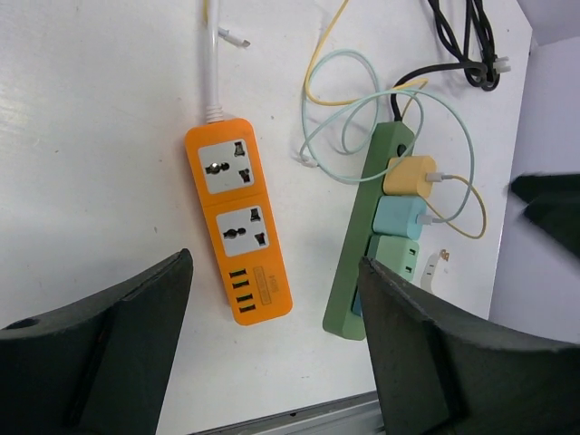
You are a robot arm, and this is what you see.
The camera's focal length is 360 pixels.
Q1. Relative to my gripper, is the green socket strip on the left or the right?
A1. Right.

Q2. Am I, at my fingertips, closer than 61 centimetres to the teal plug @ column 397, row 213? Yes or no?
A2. Yes.

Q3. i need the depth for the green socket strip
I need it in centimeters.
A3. Approximately 36.8 centimetres.

